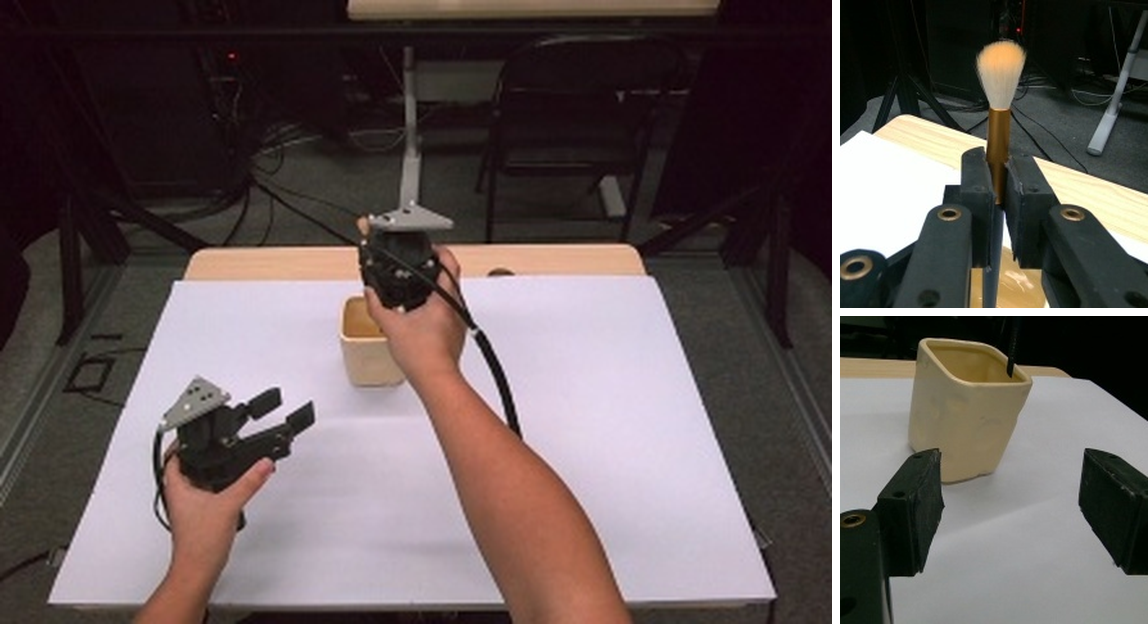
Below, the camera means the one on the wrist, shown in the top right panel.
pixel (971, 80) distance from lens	63.6 inches
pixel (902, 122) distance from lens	21.4 inches
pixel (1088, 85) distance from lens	76.6 inches
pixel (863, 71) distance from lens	58.6 inches
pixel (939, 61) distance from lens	62.1 inches
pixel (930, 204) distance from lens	14.6 inches
